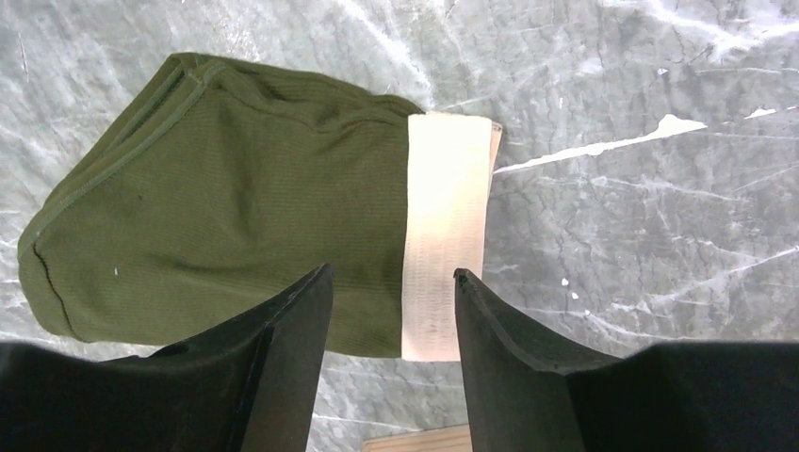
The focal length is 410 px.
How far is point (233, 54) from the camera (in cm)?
18.6
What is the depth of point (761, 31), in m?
0.172
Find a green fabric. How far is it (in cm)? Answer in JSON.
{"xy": [234, 187], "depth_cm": 19.7}
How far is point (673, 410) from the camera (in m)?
0.031
